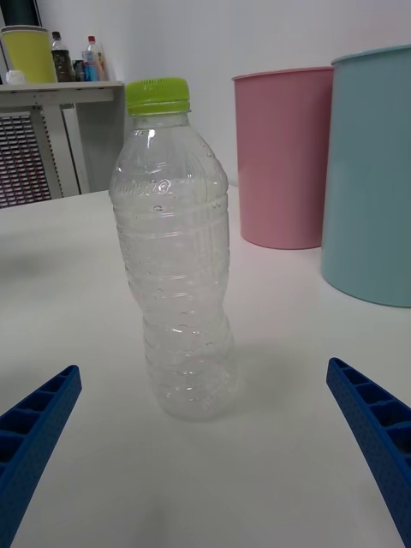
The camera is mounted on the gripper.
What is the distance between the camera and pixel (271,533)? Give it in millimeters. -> 162 mm
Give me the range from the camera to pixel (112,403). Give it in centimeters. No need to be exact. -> 24 cm
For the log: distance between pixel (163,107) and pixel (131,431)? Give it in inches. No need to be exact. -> 8 in
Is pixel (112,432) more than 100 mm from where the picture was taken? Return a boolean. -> true
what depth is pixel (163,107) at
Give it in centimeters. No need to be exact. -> 15 cm
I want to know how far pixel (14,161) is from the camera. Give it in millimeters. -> 3056 mm
